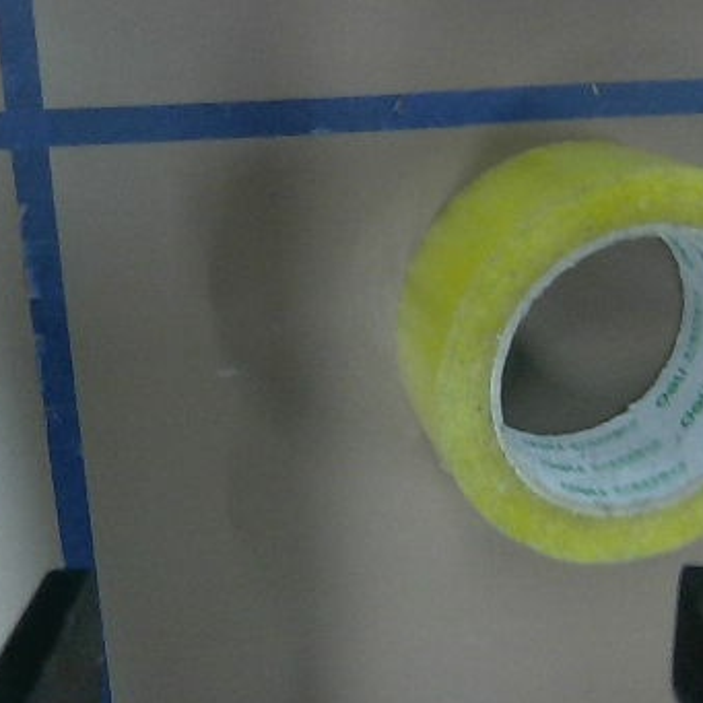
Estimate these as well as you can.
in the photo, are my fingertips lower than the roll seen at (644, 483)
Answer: yep
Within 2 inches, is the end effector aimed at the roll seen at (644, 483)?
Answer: nope
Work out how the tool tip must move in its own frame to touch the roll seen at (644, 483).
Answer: 3.3 inches to the right / 1.0 inches down / 5.0 inches forward
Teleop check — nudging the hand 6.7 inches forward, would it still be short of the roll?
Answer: nope
